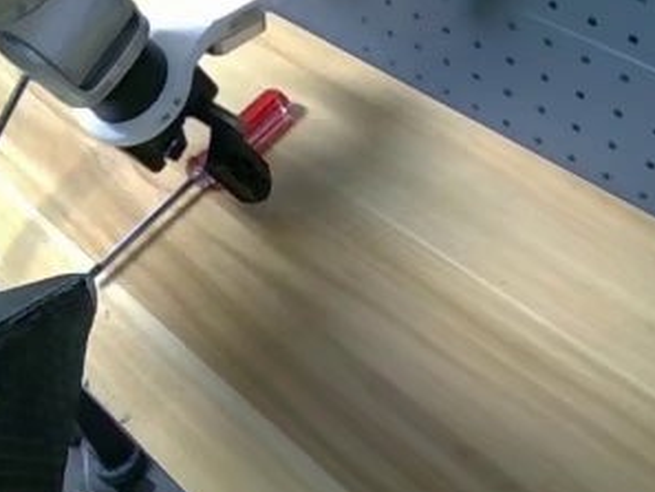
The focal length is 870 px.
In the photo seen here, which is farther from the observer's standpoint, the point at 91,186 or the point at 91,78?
the point at 91,186

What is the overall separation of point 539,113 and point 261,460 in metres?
0.28

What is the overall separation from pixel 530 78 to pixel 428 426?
22.6 centimetres

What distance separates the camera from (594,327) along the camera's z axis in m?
0.46

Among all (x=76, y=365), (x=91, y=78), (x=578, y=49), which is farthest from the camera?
(x=578, y=49)

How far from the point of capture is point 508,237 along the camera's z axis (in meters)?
0.51

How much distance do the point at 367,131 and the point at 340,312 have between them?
5.74 inches

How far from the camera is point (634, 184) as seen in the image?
519 mm

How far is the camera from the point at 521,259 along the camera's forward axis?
1.623 ft

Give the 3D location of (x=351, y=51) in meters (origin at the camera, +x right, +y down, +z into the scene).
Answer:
(0.018, -0.143, 0.643)

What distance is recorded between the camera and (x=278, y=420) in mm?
447

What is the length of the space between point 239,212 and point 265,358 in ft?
0.36

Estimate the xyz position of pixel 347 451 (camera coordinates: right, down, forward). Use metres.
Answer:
(0.010, 0.101, 0.432)

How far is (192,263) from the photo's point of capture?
521mm

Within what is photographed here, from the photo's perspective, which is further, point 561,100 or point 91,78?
point 561,100

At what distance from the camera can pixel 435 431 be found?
43.3 centimetres

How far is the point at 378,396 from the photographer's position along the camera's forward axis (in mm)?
450

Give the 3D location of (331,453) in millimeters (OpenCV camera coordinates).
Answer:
(2, 103, 432)

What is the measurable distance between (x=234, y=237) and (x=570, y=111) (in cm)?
21.6

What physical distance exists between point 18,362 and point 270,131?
507 mm

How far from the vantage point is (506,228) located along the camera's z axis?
51.0 centimetres

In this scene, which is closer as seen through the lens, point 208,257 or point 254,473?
point 254,473

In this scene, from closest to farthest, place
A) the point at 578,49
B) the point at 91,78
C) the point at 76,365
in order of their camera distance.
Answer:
the point at 76,365, the point at 91,78, the point at 578,49
